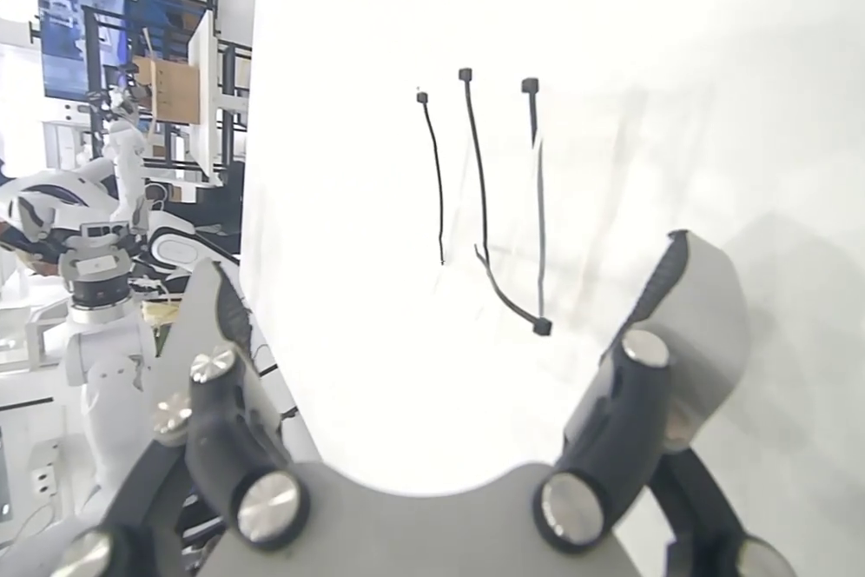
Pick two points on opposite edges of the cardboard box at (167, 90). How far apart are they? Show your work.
Physical size: about 23.7 cm
Opposite edges: (167, 61), (167, 122)
Size in pixels = 122 - 61 = 61 px
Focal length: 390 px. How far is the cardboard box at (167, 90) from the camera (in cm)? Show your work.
Distance = focal length * physical size / size in pixels = 390 * 23.7 / 61 = 151.5 cm
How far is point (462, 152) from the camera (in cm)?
22.0
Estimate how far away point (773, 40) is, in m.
0.111
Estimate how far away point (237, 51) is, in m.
2.440
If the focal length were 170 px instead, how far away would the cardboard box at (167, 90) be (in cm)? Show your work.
Distance = focal length * physical size / size in pixels = 170 * 23.7 / 61 = 66.0 cm
